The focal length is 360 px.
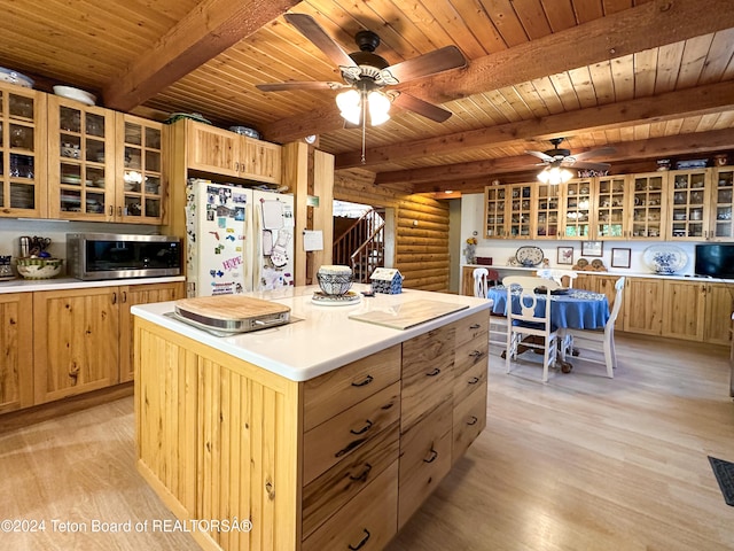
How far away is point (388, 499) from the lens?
1317 millimetres

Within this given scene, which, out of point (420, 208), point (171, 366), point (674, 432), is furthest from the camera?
point (420, 208)

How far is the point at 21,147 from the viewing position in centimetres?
253

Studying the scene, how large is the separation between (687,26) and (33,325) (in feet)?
13.8

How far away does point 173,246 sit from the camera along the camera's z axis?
309cm

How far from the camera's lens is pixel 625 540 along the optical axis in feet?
5.07

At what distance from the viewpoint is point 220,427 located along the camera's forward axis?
1.22 metres

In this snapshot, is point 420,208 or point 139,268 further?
point 420,208

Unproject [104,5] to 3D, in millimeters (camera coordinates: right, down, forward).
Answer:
(-1457, -1501, 2010)

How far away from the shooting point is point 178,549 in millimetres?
1468

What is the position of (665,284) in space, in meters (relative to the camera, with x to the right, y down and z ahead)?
(3.99, 0.11, 4.83)

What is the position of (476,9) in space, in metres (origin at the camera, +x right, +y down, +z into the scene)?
(0.61, -1.48, 2.01)

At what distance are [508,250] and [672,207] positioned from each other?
2.35m

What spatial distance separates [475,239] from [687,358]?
3.67 meters

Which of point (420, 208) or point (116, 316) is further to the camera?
point (420, 208)

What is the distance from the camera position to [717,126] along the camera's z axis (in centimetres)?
402

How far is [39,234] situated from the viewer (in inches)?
113

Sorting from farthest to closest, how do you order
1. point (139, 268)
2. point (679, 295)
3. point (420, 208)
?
point (420, 208) > point (679, 295) > point (139, 268)

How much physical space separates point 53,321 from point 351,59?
2.60m

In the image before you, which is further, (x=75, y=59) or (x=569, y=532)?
(x=75, y=59)

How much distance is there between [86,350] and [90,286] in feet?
1.55

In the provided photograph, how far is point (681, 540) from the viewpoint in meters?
1.55

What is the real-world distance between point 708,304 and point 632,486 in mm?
3992
